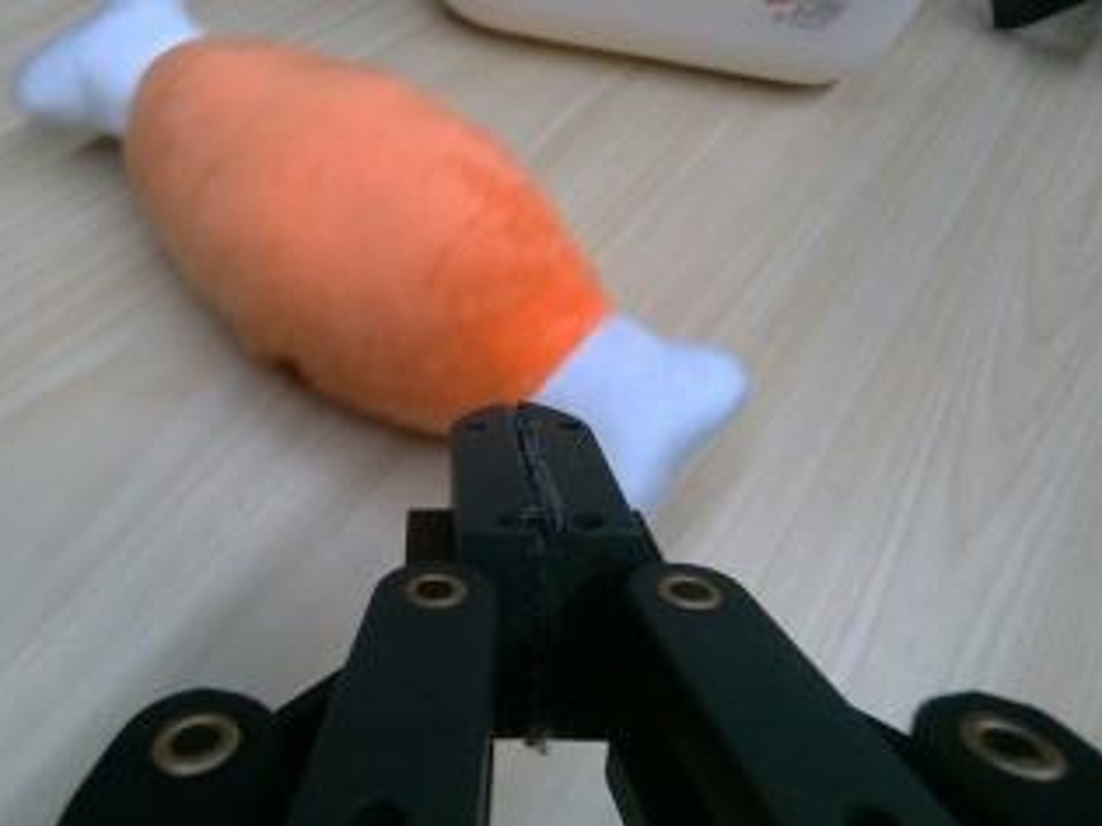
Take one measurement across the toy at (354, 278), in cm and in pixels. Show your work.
Physical span ≈ 6.5 cm
Opposite edges: (298, 369), (454, 116)
Apparent span = √((454 - 298)² + (369 - 116)²) = 297 px
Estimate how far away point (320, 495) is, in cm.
17.2
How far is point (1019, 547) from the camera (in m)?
0.191
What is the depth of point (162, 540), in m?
0.162
